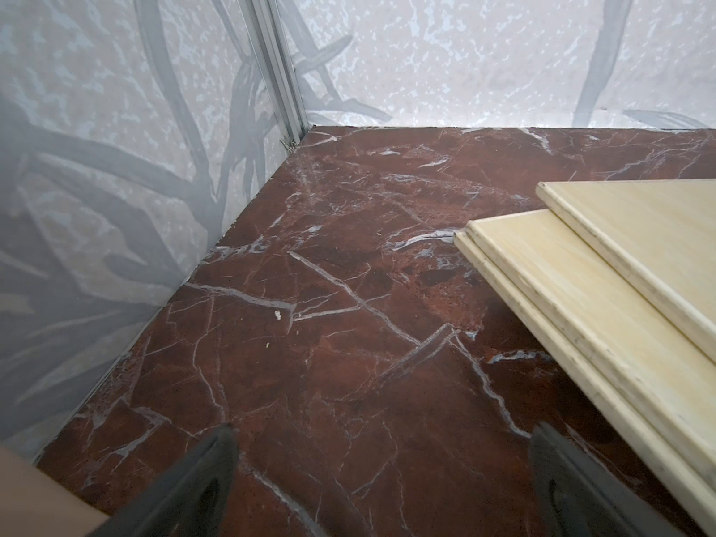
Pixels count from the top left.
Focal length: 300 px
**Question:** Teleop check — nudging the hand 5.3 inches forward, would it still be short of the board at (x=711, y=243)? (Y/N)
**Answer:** N.

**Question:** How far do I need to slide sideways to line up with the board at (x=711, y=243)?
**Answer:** 6.5 inches to the right.

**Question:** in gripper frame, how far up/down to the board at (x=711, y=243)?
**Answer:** 1.2 inches up.

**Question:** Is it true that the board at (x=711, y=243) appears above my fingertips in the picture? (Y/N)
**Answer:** Y.

